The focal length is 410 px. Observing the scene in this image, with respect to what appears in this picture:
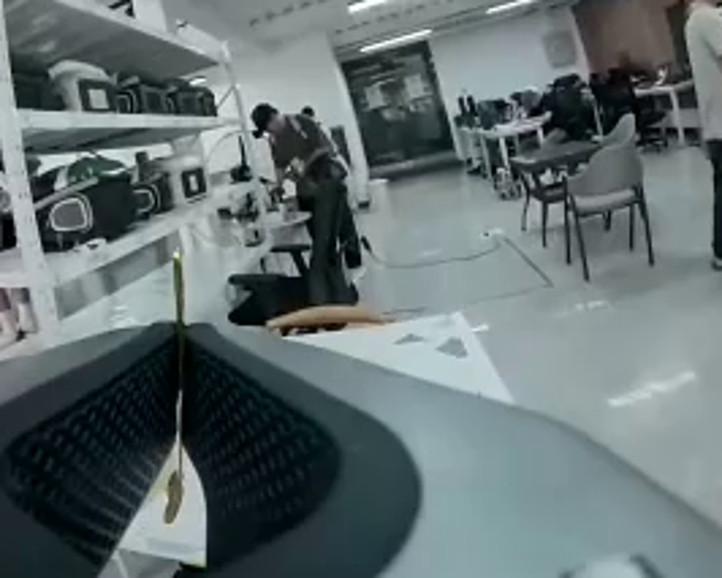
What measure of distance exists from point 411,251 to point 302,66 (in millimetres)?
2811

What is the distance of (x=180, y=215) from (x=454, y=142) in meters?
4.99

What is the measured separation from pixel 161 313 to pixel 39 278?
0.78 m

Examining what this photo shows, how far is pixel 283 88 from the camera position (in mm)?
4876

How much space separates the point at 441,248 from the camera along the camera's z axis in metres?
3.88

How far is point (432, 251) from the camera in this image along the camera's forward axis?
383.7 cm

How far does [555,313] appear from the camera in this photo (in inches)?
96.75

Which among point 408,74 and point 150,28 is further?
point 408,74

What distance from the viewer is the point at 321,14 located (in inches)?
170.81

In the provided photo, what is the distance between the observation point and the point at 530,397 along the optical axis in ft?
6.23

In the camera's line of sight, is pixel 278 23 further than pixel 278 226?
Yes

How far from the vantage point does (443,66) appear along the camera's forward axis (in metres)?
5.33

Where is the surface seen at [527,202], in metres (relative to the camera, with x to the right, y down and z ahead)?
(1.498, -0.682, 3.811)

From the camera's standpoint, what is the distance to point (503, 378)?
6.759ft

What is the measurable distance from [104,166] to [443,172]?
5490mm

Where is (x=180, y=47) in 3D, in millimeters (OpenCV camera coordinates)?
(-827, -1154, 1626)

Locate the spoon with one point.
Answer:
(175, 487)

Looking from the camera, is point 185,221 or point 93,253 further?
point 185,221
